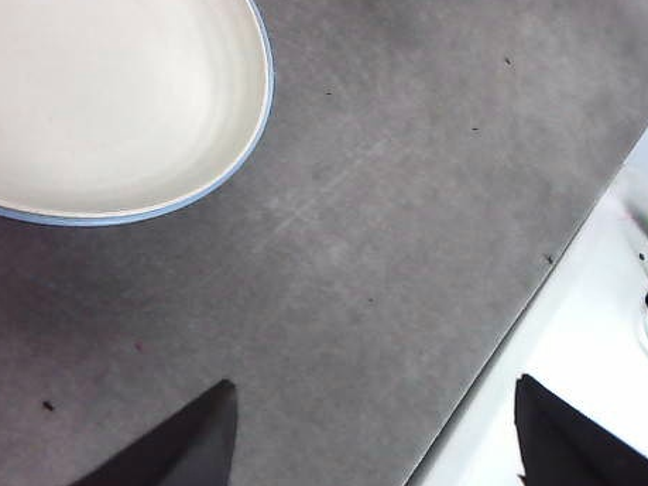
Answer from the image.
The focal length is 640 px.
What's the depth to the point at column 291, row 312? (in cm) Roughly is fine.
34
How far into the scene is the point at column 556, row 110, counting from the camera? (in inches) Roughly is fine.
19
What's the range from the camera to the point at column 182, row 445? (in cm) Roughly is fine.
10
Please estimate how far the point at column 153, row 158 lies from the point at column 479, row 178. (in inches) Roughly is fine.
9
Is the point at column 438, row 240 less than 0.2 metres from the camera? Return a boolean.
false
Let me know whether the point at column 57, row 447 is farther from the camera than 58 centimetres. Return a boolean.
false
